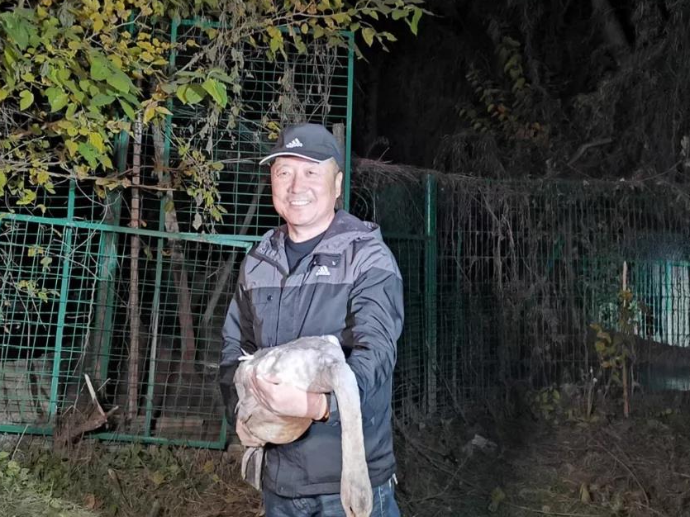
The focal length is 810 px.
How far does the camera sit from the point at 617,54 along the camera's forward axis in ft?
31.9

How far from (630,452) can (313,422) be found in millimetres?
4732

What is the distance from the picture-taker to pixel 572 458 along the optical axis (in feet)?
20.6

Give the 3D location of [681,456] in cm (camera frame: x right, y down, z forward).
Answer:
(261, 154, 639)

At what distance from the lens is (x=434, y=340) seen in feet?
22.6

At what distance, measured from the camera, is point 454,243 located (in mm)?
7187

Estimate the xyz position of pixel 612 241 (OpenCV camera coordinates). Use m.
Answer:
(2.46, -0.16, 7.58)

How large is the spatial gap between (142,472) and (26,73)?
248 cm

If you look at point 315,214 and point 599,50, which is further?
point 599,50

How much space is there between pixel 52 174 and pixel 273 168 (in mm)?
2974

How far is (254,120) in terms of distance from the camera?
5.85 meters

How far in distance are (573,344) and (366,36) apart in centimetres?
366

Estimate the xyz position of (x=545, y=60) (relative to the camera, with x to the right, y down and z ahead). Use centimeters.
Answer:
(259, -255, 1062)

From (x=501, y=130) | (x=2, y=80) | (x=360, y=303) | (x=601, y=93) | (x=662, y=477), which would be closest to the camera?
(x=360, y=303)

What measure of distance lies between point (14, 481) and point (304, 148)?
3.08 metres

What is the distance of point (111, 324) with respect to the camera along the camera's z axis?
535 centimetres

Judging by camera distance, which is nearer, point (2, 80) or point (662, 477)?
point (2, 80)

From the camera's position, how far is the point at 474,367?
7.17 m

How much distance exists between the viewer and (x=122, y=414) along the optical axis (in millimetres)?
5334

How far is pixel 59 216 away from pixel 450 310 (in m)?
3.33

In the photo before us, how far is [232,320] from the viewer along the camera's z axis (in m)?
2.59

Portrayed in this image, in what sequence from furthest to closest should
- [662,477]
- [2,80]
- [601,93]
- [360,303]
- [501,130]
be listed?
[501,130]
[601,93]
[662,477]
[2,80]
[360,303]
